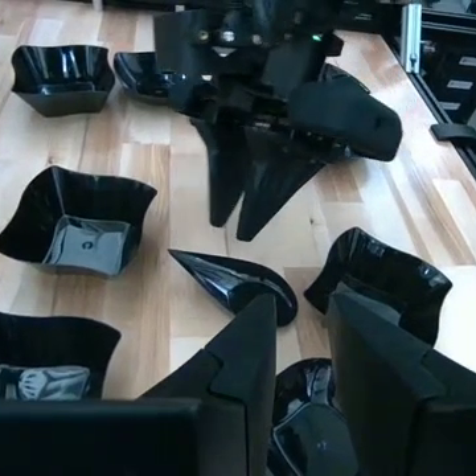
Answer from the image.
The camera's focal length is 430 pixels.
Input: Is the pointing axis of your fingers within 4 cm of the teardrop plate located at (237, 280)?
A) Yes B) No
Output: B) No
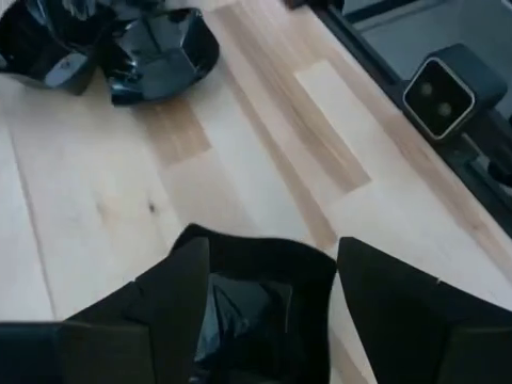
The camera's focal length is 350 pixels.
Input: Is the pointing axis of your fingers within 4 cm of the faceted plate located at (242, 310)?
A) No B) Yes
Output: A) No
